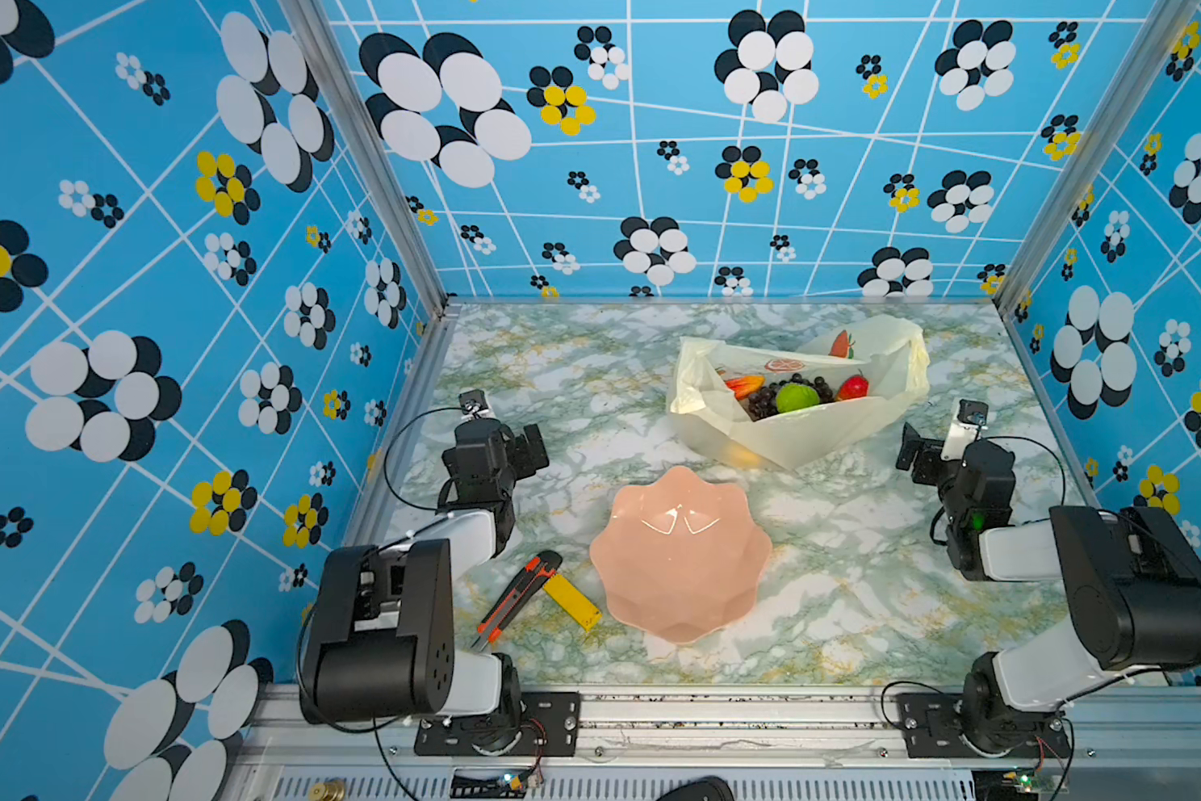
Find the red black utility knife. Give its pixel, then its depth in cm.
(543, 565), 87.4 cm
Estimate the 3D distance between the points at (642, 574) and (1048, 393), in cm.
83.1
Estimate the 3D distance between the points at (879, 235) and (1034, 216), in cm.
28.0
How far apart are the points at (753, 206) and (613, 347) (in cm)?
37.7
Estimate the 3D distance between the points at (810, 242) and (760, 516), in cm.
54.5
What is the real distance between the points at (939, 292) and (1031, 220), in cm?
21.9
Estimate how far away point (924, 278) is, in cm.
123.5
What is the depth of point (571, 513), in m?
0.94
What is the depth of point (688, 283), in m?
1.25
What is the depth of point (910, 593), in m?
0.86
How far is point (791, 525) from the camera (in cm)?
92.5
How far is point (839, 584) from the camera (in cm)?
86.8
